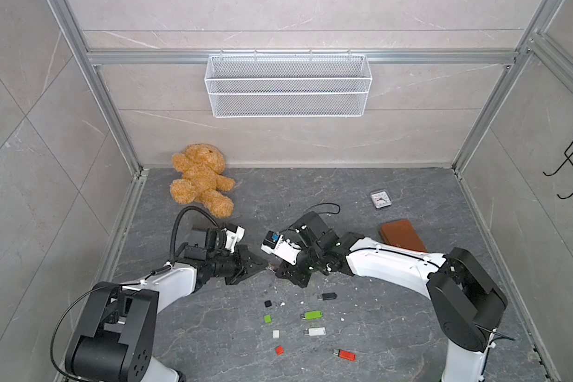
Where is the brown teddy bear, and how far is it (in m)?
(201, 166), 1.113 m
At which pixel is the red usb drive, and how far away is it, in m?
(341, 353), 0.826 m
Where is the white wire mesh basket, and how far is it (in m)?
(232, 91), 0.953 m
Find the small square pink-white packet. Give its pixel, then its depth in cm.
(381, 199), 111.2 cm
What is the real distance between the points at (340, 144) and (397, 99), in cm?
24.4
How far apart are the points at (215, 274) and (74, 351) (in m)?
0.371
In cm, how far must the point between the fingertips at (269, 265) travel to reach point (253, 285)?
10.1
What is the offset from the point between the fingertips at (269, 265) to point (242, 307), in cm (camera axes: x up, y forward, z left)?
-11.8, 2.6, 7.2
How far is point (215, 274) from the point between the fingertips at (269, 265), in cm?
14.6
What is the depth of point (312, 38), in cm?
91.1
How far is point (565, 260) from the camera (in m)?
0.819
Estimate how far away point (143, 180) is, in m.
1.210
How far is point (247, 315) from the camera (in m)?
0.889
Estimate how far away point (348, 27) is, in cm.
88.8
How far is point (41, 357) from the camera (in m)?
0.776
